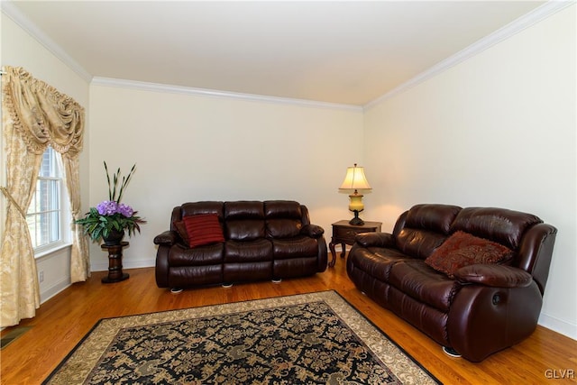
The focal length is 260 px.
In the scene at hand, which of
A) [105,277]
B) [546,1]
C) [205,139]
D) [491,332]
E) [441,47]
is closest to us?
[491,332]

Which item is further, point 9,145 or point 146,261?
point 146,261

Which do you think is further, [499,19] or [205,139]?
[205,139]

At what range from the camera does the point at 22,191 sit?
2334 mm

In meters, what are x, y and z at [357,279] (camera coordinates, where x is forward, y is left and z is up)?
(2.88, -0.76, -0.96)

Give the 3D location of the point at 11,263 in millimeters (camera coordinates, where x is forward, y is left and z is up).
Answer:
(2189, 2336, -600)

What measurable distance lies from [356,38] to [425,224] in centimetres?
213

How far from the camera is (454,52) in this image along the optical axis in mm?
2945

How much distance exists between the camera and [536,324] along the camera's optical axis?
210cm

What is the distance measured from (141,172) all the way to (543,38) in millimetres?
4796

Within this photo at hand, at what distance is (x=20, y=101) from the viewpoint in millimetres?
2281

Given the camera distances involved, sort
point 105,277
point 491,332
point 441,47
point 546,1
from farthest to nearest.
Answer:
point 105,277 → point 441,47 → point 546,1 → point 491,332

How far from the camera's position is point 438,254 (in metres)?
2.37

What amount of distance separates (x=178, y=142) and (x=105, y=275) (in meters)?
2.11

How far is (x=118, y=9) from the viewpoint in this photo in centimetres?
224

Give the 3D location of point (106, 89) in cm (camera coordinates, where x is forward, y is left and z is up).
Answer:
(369, 258, 146)

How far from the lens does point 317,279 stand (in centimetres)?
339

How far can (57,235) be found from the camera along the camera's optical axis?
10.1 ft

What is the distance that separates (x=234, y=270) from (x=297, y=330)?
1.20 meters

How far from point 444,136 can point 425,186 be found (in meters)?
0.68

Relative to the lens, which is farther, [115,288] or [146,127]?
[146,127]

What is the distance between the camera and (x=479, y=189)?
282 cm

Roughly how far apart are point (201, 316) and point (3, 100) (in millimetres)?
2519
